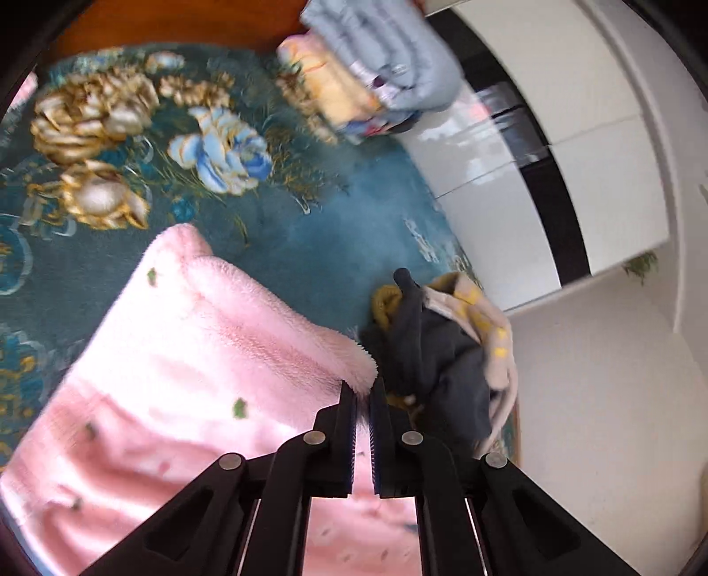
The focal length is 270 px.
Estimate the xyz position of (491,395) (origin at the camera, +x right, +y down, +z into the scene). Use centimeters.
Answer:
(21.7, 13.6, 39.0)

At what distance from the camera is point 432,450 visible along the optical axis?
0.223 feet

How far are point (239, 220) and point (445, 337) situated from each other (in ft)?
1.105

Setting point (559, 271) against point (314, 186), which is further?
point (559, 271)

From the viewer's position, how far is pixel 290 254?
14.54 inches

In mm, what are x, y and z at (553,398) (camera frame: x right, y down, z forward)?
(1909, 855, 2051)

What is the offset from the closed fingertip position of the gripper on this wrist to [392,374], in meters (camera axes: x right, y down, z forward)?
(0.053, 0.061, 0.271)

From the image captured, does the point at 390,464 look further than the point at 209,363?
No

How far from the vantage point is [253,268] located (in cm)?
31.2

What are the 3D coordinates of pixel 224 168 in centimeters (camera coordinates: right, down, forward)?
(-19.3, -20.6, 32.0)

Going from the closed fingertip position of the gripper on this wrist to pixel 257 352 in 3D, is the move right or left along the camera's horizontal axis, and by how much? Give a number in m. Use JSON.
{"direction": "left", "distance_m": 0.044}

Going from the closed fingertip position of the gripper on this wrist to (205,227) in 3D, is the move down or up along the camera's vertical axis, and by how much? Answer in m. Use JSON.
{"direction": "up", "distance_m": 0.134}

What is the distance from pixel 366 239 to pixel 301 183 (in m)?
0.177

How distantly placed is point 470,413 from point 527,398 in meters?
2.594

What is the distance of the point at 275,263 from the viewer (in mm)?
343

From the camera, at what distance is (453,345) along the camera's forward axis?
39.0cm

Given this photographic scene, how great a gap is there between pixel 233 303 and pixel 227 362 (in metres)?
0.027

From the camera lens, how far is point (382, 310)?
0.448m

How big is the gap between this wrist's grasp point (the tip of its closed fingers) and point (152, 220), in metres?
0.271

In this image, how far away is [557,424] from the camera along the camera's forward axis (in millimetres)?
1838

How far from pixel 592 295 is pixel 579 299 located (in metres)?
0.191

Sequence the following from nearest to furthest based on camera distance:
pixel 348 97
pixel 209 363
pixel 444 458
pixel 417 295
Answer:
pixel 444 458
pixel 209 363
pixel 417 295
pixel 348 97

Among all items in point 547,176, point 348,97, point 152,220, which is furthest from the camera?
point 547,176

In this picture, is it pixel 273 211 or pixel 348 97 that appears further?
pixel 348 97

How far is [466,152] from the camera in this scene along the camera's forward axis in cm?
137.4

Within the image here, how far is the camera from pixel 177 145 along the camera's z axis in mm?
260

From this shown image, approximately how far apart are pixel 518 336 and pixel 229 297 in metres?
3.527
